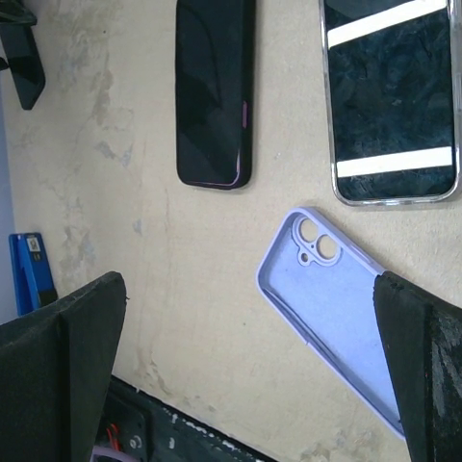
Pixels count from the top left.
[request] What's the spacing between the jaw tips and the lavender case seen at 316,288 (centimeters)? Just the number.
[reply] 14.1
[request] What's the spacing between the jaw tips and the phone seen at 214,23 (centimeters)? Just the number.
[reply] 23.1
